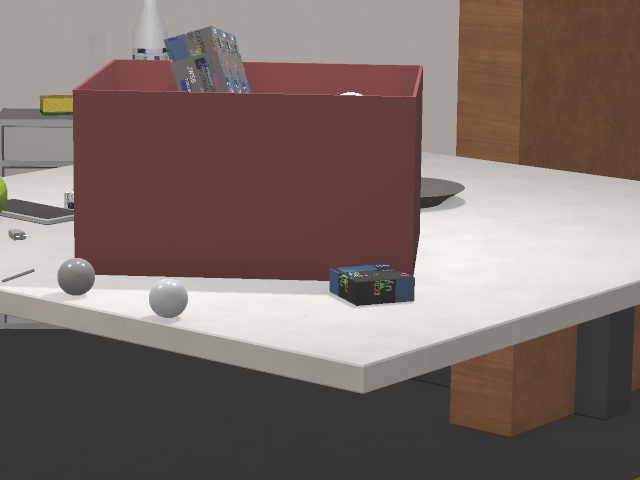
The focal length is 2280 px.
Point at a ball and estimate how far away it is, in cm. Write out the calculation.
Pixel: (168, 298)
Opposite edges: (149, 298), (187, 298)
Apparent size = 187 - 149 = 38 px
Physical size ~ 4.1 cm
Distance = focal length * physical size / apparent size = 2280 * 4.1 / 38 = 246.0 cm
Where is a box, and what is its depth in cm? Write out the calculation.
Pixel: (372, 284)
Opposite edges: (329, 288), (414, 281)
Apparent size = sqrt((414 - 329)**2 + (288 - 281)**2) = 85 px
Physical size ~ 10.2 cm
Distance = focal length * physical size / apparent size = 2280 * 10.2 / 85 = 273.6 cm
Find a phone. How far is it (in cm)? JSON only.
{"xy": [36, 212], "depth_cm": 304.0}
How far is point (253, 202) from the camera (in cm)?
267.1
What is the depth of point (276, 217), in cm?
267.2
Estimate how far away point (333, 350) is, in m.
2.36
